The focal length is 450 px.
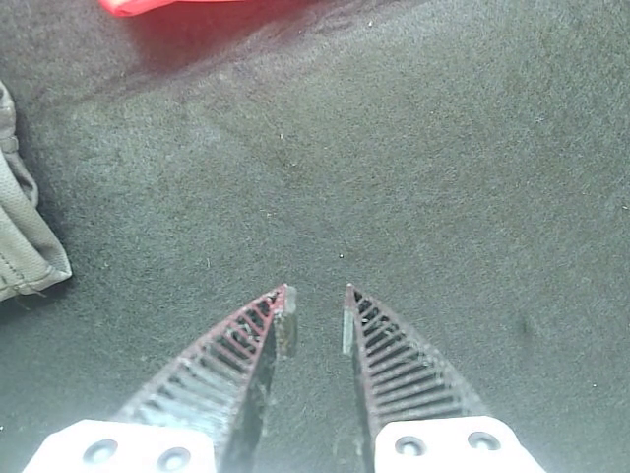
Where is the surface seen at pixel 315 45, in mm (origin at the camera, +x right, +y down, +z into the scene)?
(3, -87, 213)

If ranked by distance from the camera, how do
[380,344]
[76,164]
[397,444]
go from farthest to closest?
1. [76,164]
2. [380,344]
3. [397,444]

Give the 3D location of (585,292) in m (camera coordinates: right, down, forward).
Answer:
(0.135, 0.031, 0.221)

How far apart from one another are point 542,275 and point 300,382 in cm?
12.8

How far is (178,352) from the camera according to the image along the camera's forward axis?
20.7cm

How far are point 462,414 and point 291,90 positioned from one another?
0.167 metres

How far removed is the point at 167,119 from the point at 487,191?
0.512 feet

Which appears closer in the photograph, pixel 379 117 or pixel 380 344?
pixel 380 344

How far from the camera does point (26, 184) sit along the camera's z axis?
20.1cm

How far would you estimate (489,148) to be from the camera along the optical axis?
0.716 feet

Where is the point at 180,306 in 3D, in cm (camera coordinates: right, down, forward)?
(-6.0, 3.6, 20.7)

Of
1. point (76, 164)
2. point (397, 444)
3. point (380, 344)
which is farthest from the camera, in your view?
point (76, 164)

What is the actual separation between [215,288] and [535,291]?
0.155m

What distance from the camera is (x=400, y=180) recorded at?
0.216 metres

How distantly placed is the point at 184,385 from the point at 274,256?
0.397ft

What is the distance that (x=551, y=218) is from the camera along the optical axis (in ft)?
0.721

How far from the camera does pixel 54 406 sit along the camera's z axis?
20.4 centimetres

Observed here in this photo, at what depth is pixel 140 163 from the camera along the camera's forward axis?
0.207 m

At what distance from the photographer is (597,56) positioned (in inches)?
8.74

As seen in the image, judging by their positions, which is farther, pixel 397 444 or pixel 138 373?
pixel 138 373

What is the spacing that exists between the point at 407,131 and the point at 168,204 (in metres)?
0.118

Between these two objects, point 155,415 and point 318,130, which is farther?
point 318,130

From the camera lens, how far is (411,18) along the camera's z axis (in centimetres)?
21.6
